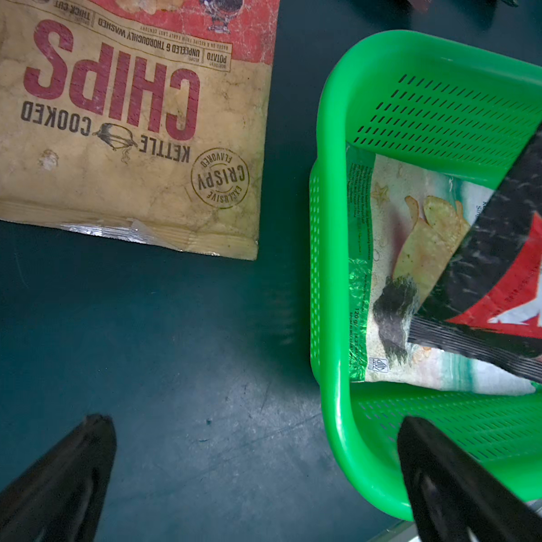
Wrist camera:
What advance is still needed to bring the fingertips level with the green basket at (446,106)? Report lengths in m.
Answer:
0.180 metres
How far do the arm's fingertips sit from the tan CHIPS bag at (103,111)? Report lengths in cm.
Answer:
21.3 centimetres
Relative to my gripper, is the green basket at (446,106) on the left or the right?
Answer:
Right
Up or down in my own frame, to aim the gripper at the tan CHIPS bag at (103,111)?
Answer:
Up
